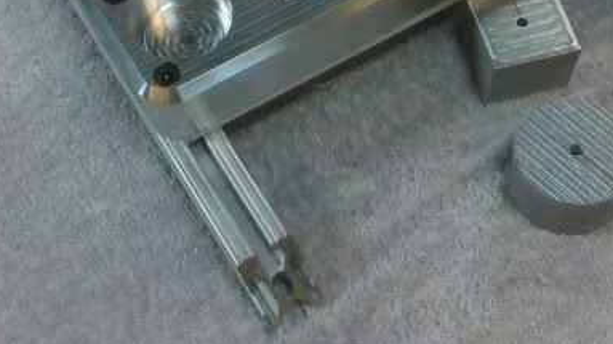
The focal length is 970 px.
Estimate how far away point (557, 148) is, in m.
0.387
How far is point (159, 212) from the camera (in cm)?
40.8
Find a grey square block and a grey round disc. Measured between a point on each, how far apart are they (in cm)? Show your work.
Grey square block: at (520, 44), depth ≈ 41.0 cm
Grey round disc: at (573, 160), depth ≈ 38.4 cm
Offset in the image plane ≈ 5.1 cm
Depth offset = 41.0 - 38.4 = 2.6 cm
Total distance = √(offset in the image plane² + depth offset²) = √(5.1² + 2.6²) = 5.7 cm
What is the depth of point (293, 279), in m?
0.380
